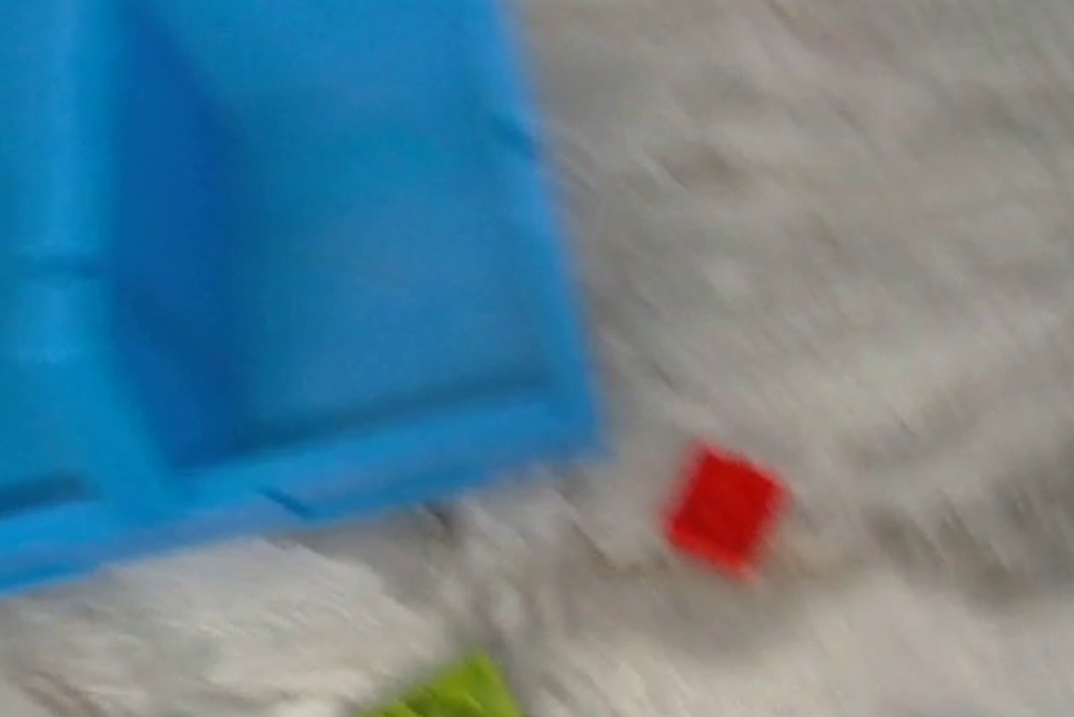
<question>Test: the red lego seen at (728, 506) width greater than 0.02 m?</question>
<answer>yes</answer>
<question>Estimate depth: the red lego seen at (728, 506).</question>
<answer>Estimated at 0.320 m.</answer>
